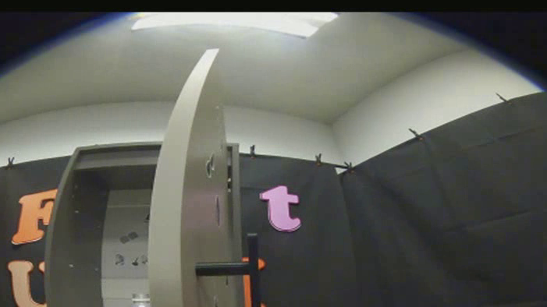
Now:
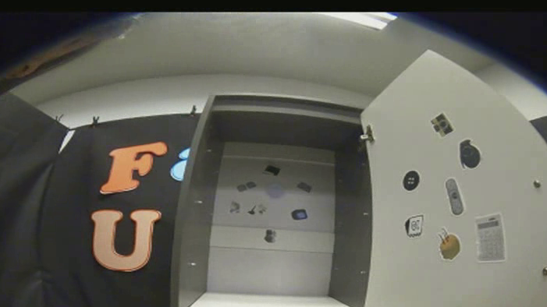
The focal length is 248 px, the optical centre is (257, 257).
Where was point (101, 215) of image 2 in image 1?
[16, 265]
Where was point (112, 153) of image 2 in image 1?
[21, 200]
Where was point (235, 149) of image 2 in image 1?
[117, 198]
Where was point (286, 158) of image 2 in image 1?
hidden
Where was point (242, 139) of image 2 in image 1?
[123, 187]
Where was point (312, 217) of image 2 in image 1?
hidden
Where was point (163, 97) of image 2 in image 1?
[72, 136]
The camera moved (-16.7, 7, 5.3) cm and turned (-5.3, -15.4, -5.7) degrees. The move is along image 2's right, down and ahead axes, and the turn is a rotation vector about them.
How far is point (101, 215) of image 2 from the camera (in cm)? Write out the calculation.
Match in image 1: (16, 265)
Lens distortion: too large to triangulate
Depth by eye ≈ 89.2 cm
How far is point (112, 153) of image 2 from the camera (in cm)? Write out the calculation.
Match in image 1: (21, 200)
Lens distortion: too large to triangulate
Depth by eye ≈ 90.4 cm
